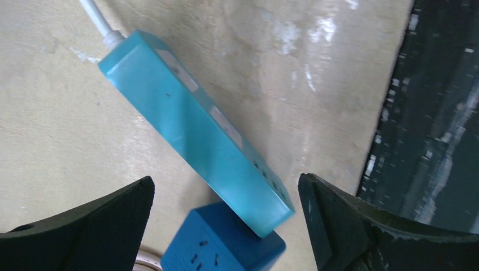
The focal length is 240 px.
In which direction and by how much should the end effector translate sideways to align with the blue cube socket located at 140,67 (cm)? Count left as positive.
=> +4.8
How far does the TCP still need to travel forward to reach the level of the blue cube socket located at 140,67 (cm)?
=> 3.5
